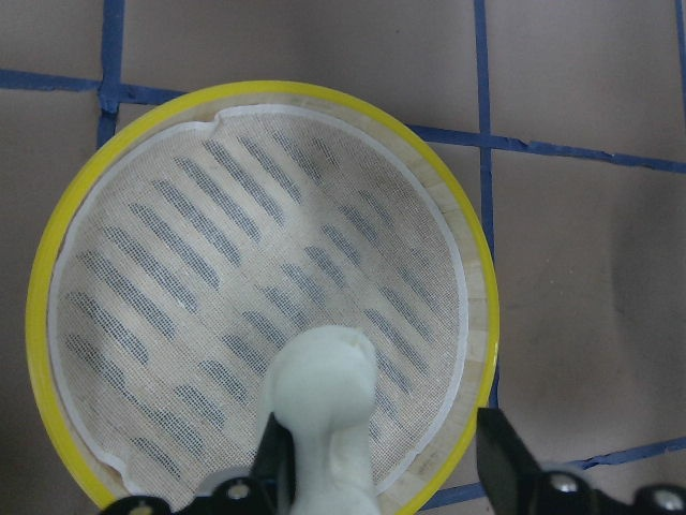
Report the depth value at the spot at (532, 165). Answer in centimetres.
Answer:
About 37 centimetres from the camera.
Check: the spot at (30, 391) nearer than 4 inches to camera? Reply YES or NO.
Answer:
NO
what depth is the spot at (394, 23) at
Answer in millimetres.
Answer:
Approximately 330 millimetres.
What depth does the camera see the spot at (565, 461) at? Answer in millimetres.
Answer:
Estimated at 362 millimetres.
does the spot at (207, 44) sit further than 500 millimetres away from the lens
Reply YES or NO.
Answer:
NO
